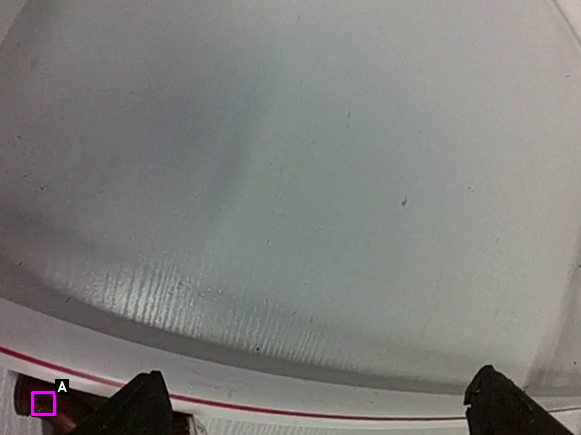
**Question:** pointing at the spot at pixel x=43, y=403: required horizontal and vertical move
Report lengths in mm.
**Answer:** 113 millimeters to the left; 47 millimeters down

